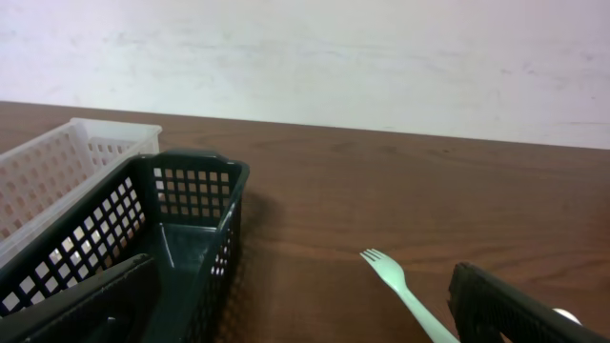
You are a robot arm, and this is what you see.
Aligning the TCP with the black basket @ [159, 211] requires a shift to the left.
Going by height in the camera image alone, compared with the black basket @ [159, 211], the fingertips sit lower.
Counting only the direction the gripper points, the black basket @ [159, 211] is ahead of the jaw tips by 22.2 cm.
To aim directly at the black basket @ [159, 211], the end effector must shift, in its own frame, down.
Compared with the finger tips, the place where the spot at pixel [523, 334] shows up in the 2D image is lower.
